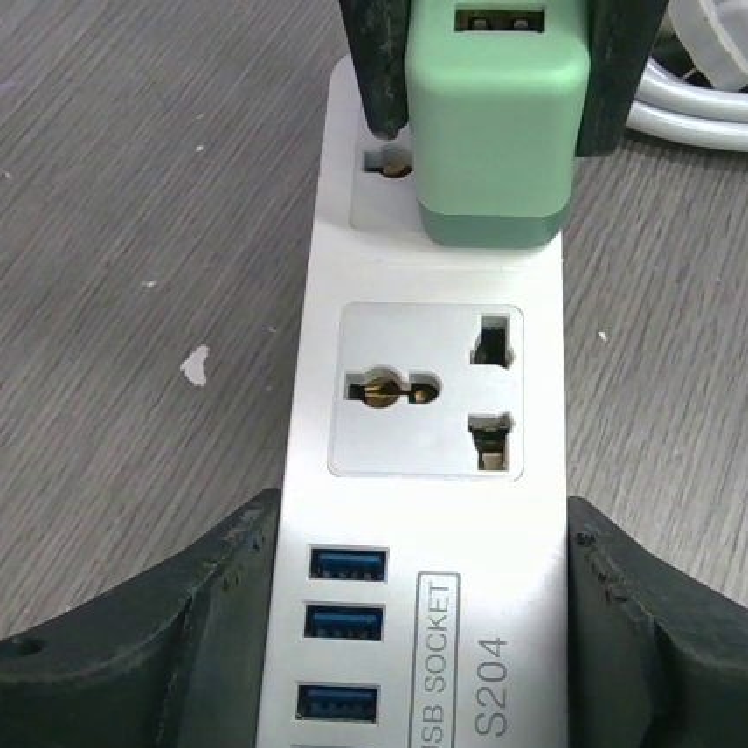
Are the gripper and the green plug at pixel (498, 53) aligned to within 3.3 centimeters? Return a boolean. False
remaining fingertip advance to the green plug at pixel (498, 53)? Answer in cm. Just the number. 2.2
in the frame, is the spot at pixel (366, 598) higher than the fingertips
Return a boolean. False
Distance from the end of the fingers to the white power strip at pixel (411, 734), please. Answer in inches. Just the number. 1.8
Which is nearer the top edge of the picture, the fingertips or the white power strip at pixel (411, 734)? The fingertips
